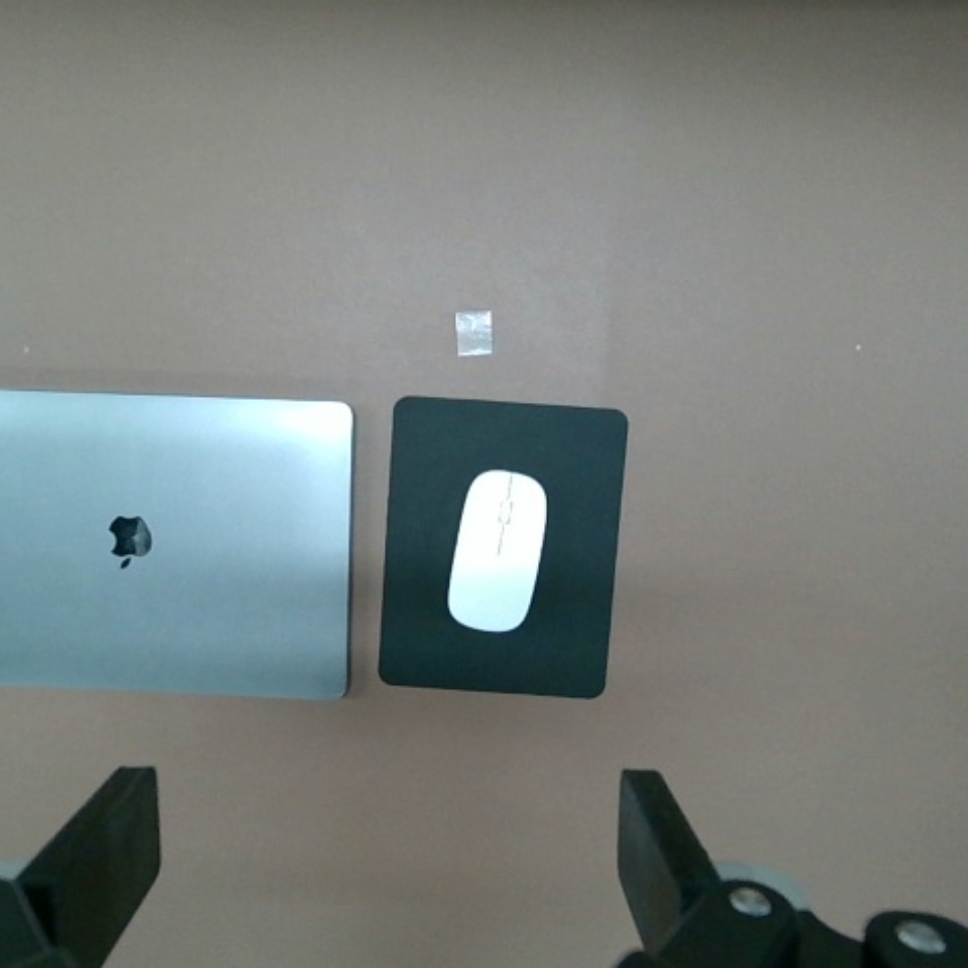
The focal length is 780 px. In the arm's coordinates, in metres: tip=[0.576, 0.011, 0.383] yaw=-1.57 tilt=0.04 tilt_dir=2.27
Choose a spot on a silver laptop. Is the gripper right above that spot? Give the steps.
Silver laptop: at (122, 543)
Going straight down, the gripper lands at: (444, 517)
Error right in the picture ≈ -0.227 m
Error up in the picture ≈ -0.014 m
Picture right, in the arm's axes = (cos(yaw), sin(yaw)) = (cos(-1.57), sin(-1.57)) = (0.001, -1.000)
Picture up, in the arm's axes = (-sin(yaw), cos(yaw)) = (1.000, 0.001)
Move = error right × picture right + error up × picture up = -0.227 × (0.001, -1.000) + (-0.014) × (1.000, 0.001) = (-0.014, 0.227) m
Goal = tip + move = (0.576, 0.011) + (-0.014, 0.227) = (0.562, 0.238) m
Length of the move = √((-0.014)² + 0.227²) = 0.227 m
Lined up (within 0.02 m)? 0.227 ≥ 0.02, so no
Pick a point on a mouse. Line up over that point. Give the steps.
Mouse: at (503, 515)
Going straight down, the gripper lands at: (444, 517)
Error right in the picture ≈ 0.042 m
Error up in the picture ≈ 0.002 m
Picture right, in the arm's axes = (cos(yaw), sin(yaw)) = (cos(-1.57), sin(-1.57)) = (0.001, -1.000)
Picture up, in the arm's axes = (-sin(yaw), cos(yaw)) = (1.000, 0.001)
Move = error right × picture right + error up × picture up = 0.042 × (0.001, -1.000) + 0.002 × (1.000, 0.001) = (0.002, -0.042) m
Goal = tip + move = (0.576, 0.011) + (0.002, -0.042) = (0.578, -0.031) m
Length of the move = √(0.002² + (-0.042)²) = 0.042 m
Lined up before moving (within 0.02 m)? 0.042 ≥ 0.02, so no
